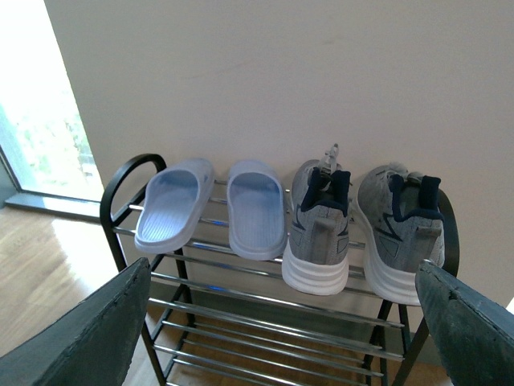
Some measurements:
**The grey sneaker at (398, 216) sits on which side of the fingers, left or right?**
Looks like right.

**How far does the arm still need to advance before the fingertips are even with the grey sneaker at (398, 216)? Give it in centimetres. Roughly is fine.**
21cm along the approach axis.

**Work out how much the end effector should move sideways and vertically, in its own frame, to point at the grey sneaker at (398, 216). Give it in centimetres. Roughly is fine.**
Move the gripper 15cm right and 12cm down.

